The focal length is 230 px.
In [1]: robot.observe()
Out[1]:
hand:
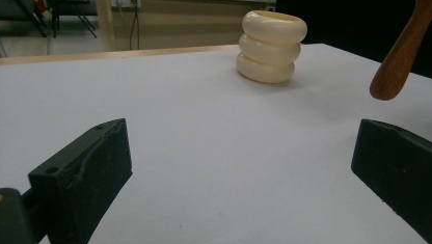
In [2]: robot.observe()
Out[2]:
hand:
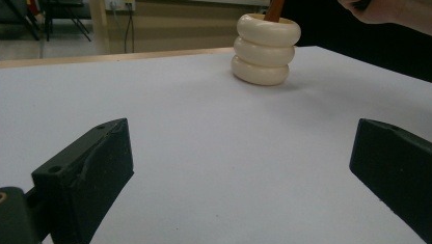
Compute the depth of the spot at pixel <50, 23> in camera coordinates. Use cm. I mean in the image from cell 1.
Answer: 296.3
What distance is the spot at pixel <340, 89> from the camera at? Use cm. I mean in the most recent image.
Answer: 41.2
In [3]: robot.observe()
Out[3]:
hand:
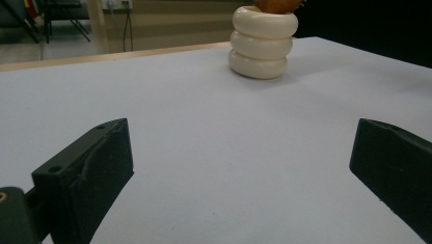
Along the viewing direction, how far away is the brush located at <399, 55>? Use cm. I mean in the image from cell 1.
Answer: 23.4
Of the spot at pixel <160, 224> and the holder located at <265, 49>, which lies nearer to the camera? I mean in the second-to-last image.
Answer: spot at pixel <160, 224>
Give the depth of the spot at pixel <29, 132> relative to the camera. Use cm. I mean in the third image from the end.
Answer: 21.3
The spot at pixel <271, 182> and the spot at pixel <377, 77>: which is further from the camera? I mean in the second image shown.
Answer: spot at pixel <377, 77>
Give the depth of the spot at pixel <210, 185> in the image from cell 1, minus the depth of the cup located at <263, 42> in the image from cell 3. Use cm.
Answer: -15.2
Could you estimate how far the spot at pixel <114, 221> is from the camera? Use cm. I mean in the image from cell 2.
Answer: 15.5
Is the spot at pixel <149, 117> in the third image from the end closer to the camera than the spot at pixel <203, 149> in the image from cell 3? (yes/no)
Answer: no
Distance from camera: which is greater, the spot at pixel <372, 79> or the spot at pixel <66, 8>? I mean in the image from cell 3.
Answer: spot at pixel <66, 8>
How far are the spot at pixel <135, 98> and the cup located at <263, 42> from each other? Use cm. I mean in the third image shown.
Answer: 20.3
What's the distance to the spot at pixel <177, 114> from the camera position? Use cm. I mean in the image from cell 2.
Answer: 27.7
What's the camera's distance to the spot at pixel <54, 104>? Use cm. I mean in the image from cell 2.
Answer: 26.2
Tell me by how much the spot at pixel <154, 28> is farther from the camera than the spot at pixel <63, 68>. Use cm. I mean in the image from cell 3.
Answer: 115.8
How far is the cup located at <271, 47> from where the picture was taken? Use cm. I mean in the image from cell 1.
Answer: 34.6
